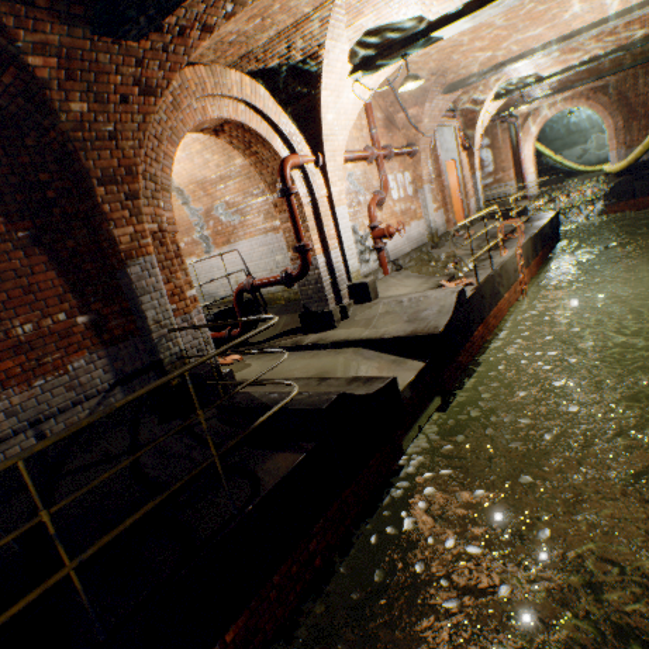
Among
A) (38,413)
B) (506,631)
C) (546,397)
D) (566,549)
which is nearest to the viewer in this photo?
(38,413)

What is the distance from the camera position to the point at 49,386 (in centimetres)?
455

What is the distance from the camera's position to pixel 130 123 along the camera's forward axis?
5.09m

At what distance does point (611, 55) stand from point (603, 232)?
994cm

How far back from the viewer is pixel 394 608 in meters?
5.63

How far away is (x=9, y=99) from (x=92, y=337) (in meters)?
2.49

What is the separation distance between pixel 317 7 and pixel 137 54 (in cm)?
279

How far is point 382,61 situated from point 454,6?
1.30m

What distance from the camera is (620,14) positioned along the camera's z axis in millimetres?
10116

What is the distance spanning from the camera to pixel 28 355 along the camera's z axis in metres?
4.41

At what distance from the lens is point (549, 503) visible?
31.8ft

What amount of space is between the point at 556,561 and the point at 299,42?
32.0 ft

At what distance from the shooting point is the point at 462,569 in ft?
25.7

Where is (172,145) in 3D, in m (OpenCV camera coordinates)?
(-2.14, -2.47, 6.28)

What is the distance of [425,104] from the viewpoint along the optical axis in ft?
39.2

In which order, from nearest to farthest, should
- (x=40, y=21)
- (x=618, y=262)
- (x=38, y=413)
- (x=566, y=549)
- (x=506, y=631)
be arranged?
(x=40, y=21) < (x=38, y=413) < (x=506, y=631) < (x=566, y=549) < (x=618, y=262)

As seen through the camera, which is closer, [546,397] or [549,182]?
[546,397]

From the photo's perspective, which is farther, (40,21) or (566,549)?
(566,549)

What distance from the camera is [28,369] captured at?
14.4 feet

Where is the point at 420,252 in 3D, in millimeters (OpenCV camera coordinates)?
(2585, -1934, 12860)

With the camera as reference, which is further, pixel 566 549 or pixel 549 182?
pixel 549 182

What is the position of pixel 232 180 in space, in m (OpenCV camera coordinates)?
(-2.05, -3.12, 9.96)

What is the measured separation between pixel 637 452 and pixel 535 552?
4582 millimetres
